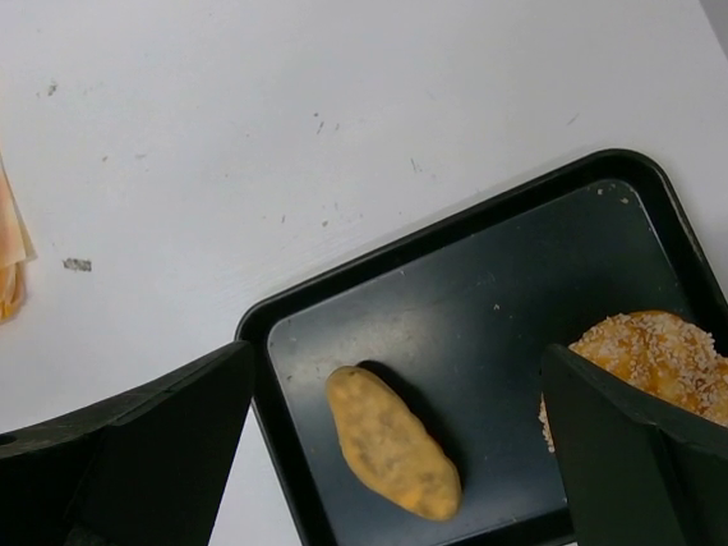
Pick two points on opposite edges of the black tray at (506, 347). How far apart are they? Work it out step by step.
True size ~ 23.9 cm
Edge pixels: (428, 227), (567, 541)
Size in the image = sqrt((567 - 428)**2 + (541 - 227)**2) = 343 px
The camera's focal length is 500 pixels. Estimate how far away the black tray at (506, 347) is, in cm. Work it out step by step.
Depth = focal length * true size / size in the image = 500 * 23.9 / 343 = 34.8 cm
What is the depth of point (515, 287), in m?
0.371
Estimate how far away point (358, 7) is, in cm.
40.2
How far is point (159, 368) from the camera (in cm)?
43.0
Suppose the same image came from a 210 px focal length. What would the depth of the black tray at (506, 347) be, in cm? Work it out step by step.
Depth = focal length * true size / size in the image = 210 * 23.9 / 343 = 14.6 cm
